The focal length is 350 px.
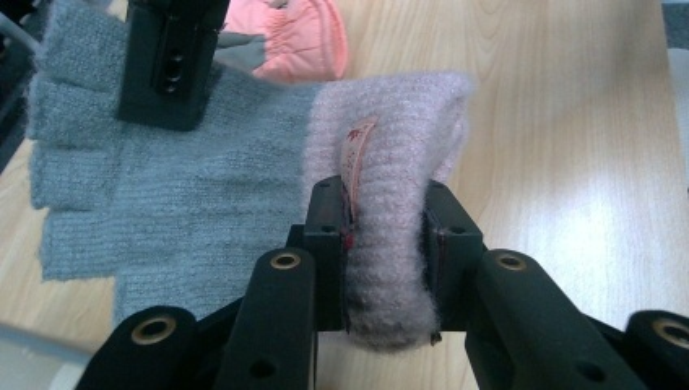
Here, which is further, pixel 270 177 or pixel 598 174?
pixel 598 174

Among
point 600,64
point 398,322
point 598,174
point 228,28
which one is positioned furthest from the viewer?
point 228,28

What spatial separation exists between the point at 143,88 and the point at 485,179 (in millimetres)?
220

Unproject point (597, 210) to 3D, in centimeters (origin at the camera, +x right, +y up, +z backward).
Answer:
(16.3, -1.0, -22.6)

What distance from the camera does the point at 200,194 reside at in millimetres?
110

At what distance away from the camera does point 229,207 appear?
11.0cm

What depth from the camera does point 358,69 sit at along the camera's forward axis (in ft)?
1.050

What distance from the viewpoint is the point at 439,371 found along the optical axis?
20.9 centimetres

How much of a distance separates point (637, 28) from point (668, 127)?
0.301ft

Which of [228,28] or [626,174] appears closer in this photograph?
[626,174]

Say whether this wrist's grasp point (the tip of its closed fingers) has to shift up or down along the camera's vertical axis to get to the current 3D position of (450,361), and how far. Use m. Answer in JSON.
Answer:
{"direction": "down", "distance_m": 0.092}

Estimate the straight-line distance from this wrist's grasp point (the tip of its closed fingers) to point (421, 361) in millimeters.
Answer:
142

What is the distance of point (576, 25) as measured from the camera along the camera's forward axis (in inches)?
11.30

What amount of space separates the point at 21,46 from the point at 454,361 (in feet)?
6.046

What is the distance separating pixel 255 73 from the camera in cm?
30.5

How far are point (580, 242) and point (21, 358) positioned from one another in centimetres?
41.8

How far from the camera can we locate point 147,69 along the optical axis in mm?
95

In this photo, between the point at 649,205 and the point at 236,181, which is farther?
the point at 649,205

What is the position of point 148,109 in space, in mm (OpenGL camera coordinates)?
(-56, 25, -100)

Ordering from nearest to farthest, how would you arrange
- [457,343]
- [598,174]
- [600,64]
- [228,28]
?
[457,343] → [598,174] → [600,64] → [228,28]

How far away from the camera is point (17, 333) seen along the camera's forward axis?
0.288 m

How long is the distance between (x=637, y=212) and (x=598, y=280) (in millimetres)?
53

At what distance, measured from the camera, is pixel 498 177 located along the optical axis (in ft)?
0.819

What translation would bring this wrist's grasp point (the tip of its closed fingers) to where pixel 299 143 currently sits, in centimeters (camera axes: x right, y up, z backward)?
(-2.5, 2.5, -0.7)

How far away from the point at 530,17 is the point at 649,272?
221 mm

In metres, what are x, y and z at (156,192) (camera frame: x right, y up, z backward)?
(-0.059, 0.001, -0.110)

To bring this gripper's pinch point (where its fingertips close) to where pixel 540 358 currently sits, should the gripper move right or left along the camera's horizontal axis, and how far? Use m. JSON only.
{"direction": "right", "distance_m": 0.018}
